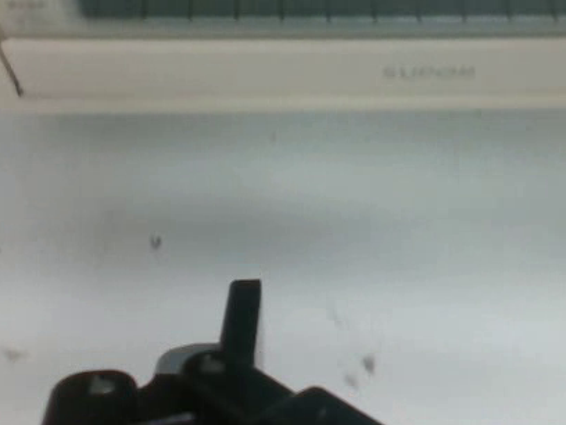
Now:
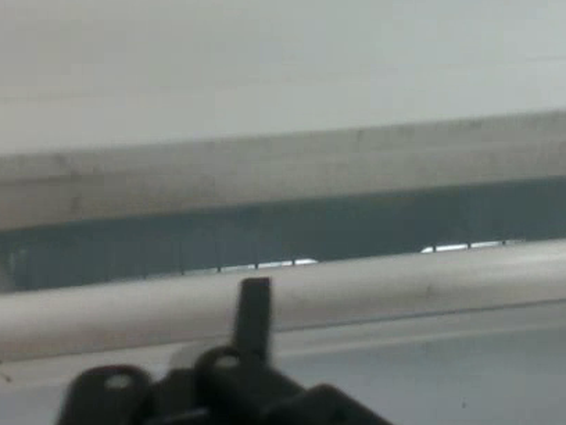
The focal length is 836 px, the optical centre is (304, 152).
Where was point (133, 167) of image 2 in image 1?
out of view
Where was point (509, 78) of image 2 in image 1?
out of view
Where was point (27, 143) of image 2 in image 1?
out of view
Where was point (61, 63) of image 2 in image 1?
out of view
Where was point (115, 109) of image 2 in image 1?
out of view
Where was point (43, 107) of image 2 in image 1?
out of view
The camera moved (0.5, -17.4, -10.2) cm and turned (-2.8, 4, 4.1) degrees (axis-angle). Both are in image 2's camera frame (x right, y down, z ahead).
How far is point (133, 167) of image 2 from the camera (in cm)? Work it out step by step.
In image 1: out of view, so can't triangulate
Estimated depth ≈ 27.7 cm
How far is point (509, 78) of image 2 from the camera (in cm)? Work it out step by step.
In image 1: out of view, so can't triangulate
Estimated depth ≈ 28.8 cm
